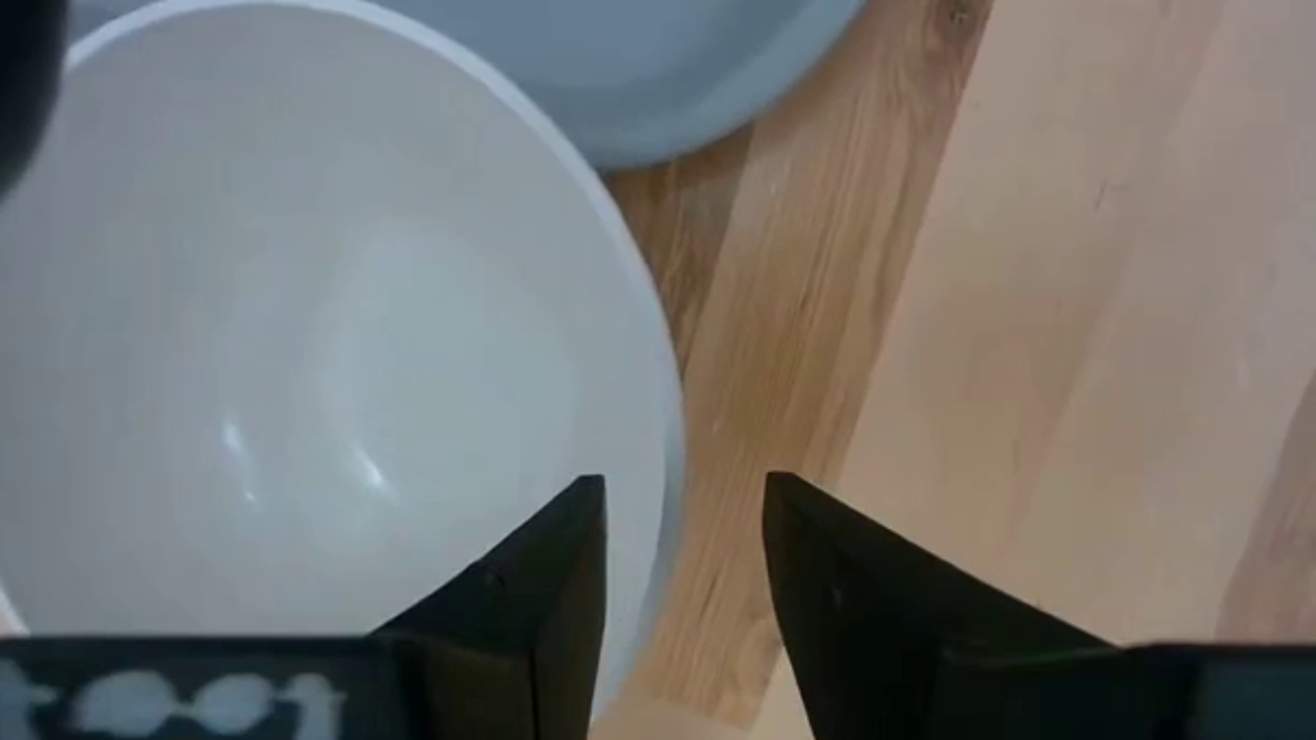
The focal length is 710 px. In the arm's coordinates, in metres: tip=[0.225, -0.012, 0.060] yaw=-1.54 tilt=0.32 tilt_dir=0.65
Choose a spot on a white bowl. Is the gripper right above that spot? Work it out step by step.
White bowl: at (253, 355)
Going straight down, the gripper lands at: (721, 430)
Offset right in the picture ≈ -0.108 m
Offset up in the picture ≈ 0.020 m
Picture right, in the arm's axes = (cos(yaw), sin(yaw)) = (cos(-1.54), sin(-1.54)) = (0.031, -1.000)
Picture up, in the arm's axes = (-sin(yaw), cos(yaw)) = (1.000, 0.031)
Move = offset right * picture right + offset up * picture up = -0.108 * (0.031, -1.000) + 0.020 * (1.000, 0.031) = (0.017, 0.109) m
Goal = tip + move = (0.225, -0.012) + (0.017, 0.109) = (0.242, 0.097) m
Length of the move = sqrt(0.017^2 + 0.109^2) = 0.110 m
Lined up (within 0.02 m)? 0.110 >= 0.02, so no
